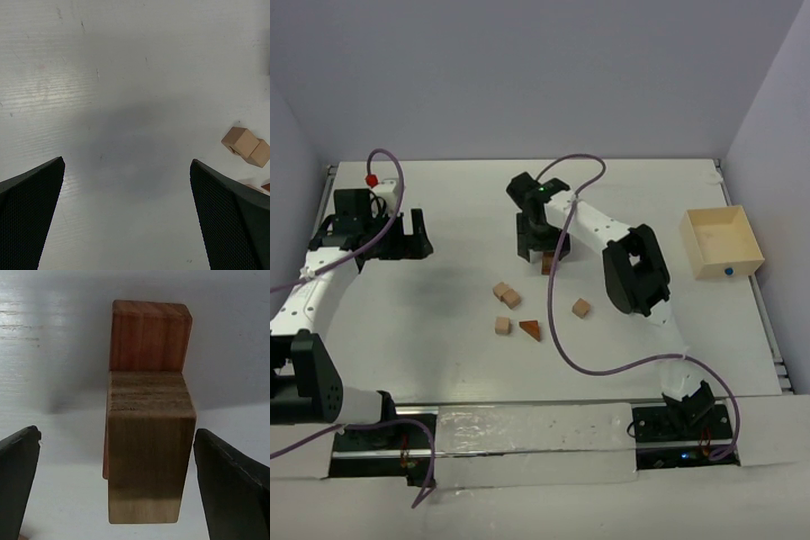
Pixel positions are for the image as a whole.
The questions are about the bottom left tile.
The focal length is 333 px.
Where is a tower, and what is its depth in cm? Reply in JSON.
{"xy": [146, 440], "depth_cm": 11.5}
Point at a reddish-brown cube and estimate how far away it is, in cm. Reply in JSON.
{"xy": [150, 334], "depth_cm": 12.4}
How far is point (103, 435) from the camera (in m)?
0.171
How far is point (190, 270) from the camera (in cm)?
12.5
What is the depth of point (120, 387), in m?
0.122
